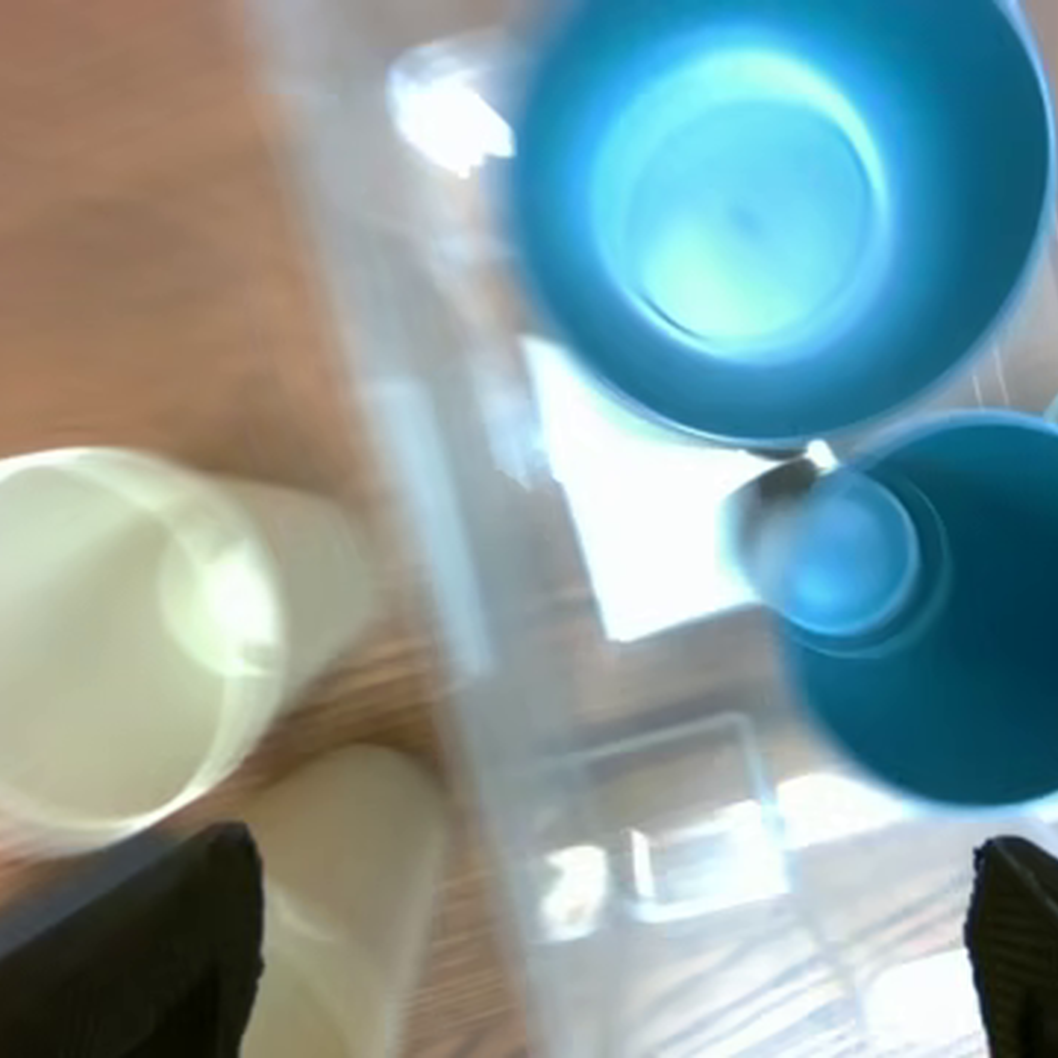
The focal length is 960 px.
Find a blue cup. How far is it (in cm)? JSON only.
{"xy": [786, 166], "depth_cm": 34.8}
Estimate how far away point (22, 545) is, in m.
0.234
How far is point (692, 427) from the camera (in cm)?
29.3
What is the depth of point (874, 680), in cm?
29.2
